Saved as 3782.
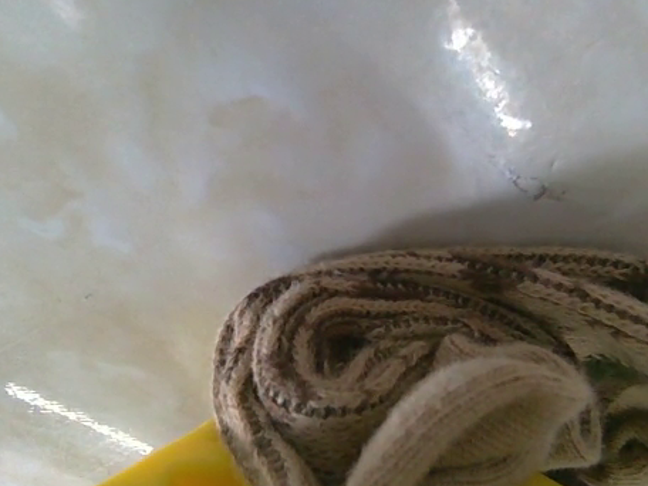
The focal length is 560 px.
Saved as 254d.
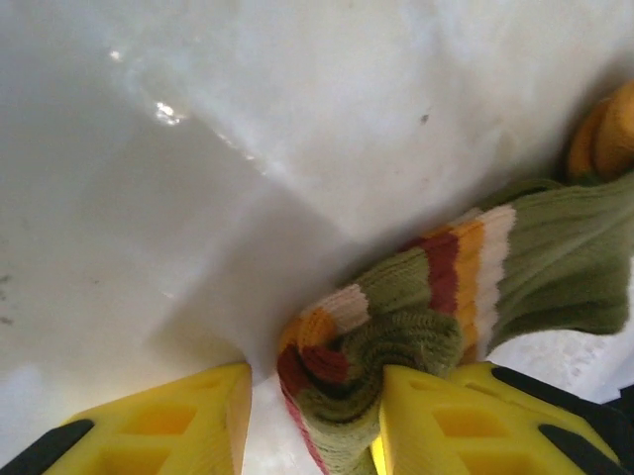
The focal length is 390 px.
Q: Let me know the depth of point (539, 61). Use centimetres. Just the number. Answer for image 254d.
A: 9.4
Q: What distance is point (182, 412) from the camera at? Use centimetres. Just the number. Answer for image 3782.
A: 11.2
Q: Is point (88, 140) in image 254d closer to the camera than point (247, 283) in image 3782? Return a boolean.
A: True
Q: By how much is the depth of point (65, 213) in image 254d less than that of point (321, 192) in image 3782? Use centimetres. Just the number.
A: 2.5
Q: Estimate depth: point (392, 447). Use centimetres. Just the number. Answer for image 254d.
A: 7.9
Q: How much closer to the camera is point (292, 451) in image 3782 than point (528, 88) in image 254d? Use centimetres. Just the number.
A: 2.8
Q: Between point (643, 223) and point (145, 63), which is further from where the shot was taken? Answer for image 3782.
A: point (643, 223)
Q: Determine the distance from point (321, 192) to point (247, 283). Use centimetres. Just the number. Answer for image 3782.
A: 2.1
